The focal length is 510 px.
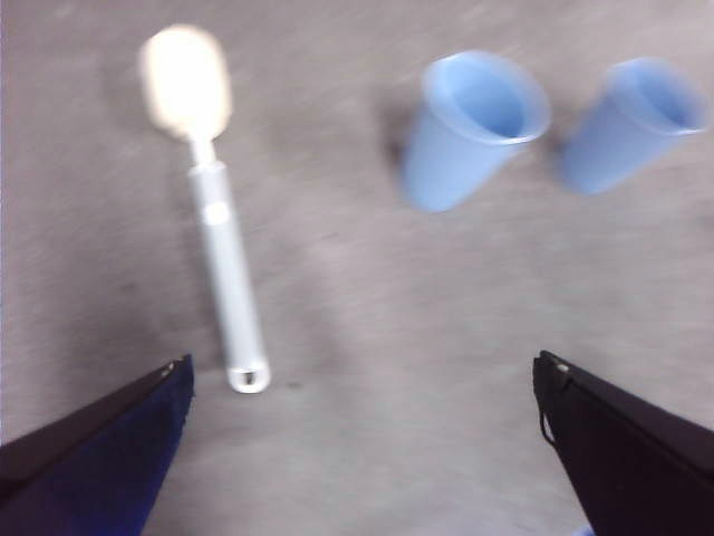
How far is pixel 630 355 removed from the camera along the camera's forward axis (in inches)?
16.57

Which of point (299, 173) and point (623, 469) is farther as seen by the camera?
point (299, 173)

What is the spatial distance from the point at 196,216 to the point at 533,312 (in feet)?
0.893

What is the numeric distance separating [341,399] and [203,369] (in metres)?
0.090

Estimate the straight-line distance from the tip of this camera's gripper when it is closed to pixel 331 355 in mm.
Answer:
216

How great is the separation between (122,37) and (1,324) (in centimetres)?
25.8

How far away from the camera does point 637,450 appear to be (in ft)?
0.256

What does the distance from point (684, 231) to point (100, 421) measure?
573 mm

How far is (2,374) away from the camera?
0.929 feet

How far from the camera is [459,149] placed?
35.1 cm

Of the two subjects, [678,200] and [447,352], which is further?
[678,200]

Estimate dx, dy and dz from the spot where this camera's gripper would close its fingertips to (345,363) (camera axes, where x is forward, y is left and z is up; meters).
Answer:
(0.213, 0.014, -0.038)

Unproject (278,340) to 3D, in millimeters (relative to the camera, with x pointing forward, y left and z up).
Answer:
(339, 58, -48)

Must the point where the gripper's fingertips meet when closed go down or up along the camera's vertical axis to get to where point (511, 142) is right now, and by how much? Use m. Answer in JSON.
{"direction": "up", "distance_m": 0.112}

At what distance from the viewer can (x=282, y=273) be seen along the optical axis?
36.3 centimetres

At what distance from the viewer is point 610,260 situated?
0.467 meters

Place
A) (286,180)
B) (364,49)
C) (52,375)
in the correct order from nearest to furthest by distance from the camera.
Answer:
(52,375)
(286,180)
(364,49)

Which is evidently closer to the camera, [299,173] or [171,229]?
[171,229]

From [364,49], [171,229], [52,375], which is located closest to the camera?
[52,375]

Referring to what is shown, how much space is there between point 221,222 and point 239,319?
68 mm

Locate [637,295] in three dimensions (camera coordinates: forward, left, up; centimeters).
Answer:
(45.5, -24.3, -2.4)

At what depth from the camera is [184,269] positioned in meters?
0.343

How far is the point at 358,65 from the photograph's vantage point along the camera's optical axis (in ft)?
1.607

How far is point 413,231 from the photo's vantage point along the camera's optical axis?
1.364 feet

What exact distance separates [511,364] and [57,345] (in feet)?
0.998

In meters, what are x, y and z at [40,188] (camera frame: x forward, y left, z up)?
(0.340, 0.217, 0.054)

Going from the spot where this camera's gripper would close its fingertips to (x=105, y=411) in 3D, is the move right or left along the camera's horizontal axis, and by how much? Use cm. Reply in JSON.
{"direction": "left", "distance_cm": 4.2}
